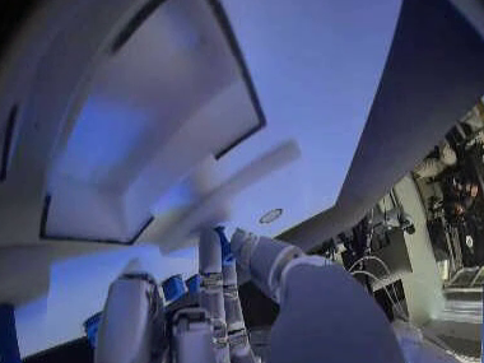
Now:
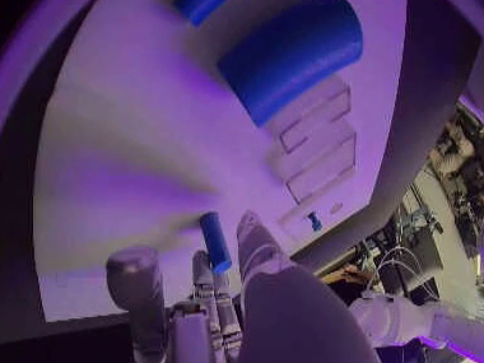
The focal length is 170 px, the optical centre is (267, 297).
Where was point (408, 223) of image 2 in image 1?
[380, 222]
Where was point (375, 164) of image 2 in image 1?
[347, 145]
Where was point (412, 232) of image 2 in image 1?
[383, 231]
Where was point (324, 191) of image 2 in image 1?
[228, 193]
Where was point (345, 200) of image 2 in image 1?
[290, 203]
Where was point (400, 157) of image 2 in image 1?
[393, 144]
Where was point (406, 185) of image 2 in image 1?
[390, 186]
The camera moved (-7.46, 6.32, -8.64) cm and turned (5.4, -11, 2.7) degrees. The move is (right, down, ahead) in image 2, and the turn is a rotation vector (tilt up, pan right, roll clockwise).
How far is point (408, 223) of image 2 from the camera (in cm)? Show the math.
Same point in image 1: (380, 222)
Lens distortion: too large to triangulate
Depth ~ 110.4 cm
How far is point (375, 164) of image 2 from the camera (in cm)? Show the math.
Same point in image 1: (347, 145)
Lens distortion: too large to triangulate
Depth ~ 17.3 cm
